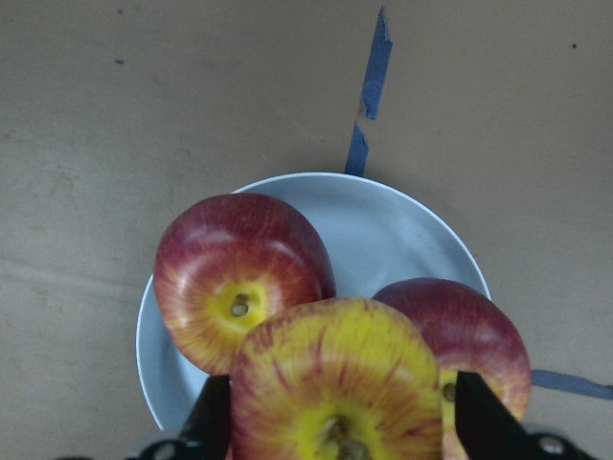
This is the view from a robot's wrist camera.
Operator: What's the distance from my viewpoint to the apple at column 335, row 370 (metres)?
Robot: Roughly 0.118 metres
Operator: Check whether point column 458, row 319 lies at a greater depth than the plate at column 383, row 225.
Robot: Nope
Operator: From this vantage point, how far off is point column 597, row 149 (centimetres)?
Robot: Roughly 23.0 centimetres
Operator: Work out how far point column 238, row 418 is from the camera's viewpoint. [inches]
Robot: Roughly 5.0 inches
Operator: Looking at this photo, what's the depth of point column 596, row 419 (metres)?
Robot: Roughly 0.253 metres
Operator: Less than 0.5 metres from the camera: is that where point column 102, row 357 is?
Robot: Yep
